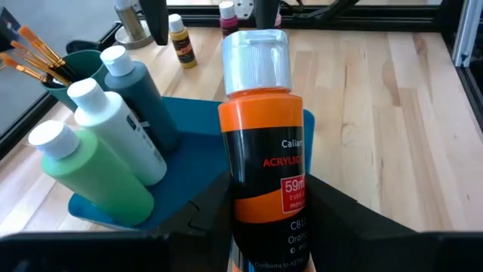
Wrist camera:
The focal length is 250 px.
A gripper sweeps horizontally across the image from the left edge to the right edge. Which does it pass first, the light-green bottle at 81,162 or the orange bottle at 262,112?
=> the light-green bottle
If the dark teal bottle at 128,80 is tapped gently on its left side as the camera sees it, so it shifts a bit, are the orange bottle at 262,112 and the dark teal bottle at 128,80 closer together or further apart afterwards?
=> closer together
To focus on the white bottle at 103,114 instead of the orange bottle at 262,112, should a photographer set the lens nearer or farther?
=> farther
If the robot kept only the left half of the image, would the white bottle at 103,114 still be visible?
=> yes
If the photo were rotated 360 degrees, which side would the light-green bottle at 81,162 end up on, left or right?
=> left
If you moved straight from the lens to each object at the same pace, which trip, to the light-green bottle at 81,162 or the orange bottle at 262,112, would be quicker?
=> the orange bottle
